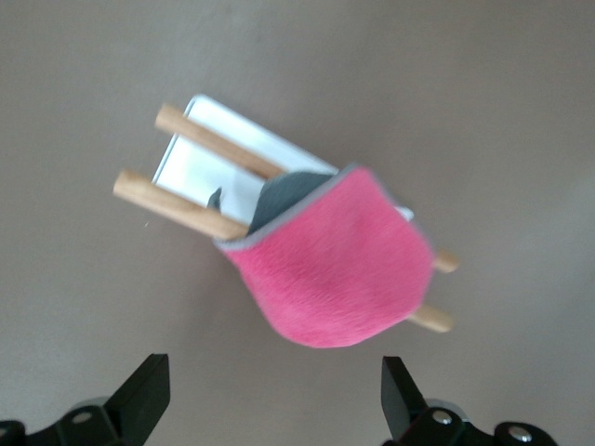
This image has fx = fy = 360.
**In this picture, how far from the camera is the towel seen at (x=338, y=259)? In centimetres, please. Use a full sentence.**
The z-distance from the camera to the towel seen at (x=338, y=259) is 19.4 centimetres.

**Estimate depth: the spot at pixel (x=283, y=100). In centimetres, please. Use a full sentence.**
The range from the camera to the spot at pixel (x=283, y=100) is 32.2 centimetres.

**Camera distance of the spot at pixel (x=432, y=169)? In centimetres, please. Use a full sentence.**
From where the picture was taken, the spot at pixel (x=432, y=169) is about 36.6 centimetres away.

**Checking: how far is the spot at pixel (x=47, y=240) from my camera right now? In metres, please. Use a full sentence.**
The spot at pixel (x=47, y=240) has a depth from the camera of 0.311 metres.

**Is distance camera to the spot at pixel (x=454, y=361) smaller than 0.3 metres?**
No.

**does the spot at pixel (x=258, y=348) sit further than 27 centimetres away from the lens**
Yes.

